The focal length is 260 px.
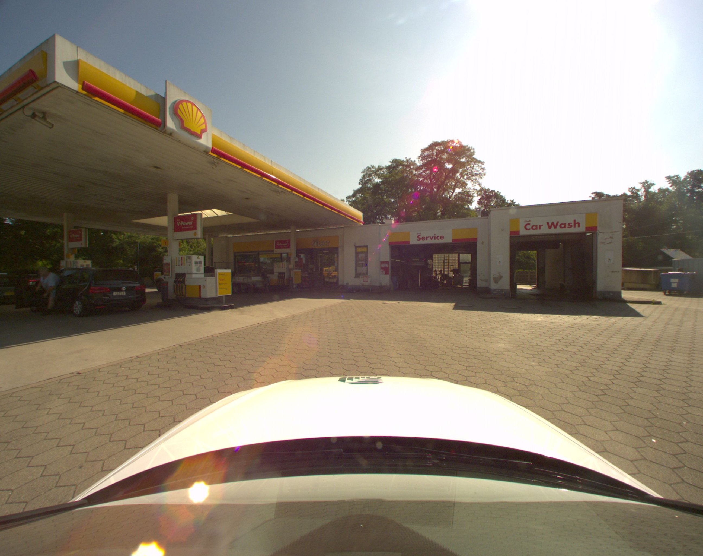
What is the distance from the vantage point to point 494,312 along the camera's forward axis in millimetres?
8138

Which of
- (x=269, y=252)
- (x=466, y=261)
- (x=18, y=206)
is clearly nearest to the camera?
(x=18, y=206)

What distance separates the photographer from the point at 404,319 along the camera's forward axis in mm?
7301

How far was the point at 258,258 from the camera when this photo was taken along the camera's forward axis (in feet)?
73.2

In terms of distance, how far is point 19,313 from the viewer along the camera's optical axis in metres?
8.47

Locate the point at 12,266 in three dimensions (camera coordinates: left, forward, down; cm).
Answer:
(3546, 2709, -98)

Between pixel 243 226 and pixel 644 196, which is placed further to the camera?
pixel 644 196

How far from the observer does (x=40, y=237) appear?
25802mm

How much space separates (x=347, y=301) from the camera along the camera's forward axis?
433 inches

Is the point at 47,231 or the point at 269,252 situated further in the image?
the point at 47,231

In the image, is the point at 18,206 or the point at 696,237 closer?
the point at 18,206

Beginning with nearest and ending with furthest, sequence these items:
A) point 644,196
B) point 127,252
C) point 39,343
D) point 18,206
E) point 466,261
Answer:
point 39,343
point 18,206
point 466,261
point 127,252
point 644,196

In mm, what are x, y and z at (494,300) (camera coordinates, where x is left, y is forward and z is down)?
(-5726, 10934, 976)

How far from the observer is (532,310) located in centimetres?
834

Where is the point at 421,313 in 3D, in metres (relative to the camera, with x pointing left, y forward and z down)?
(-2.00, 8.09, 1.12)

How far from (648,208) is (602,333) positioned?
94566 millimetres

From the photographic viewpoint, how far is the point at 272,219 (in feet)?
57.8

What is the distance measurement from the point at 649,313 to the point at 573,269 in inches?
303

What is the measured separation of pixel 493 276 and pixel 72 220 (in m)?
23.5

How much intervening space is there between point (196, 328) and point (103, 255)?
106 feet

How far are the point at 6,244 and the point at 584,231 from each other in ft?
150

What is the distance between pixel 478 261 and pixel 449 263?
9.15m

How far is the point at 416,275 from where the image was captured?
25.7 metres
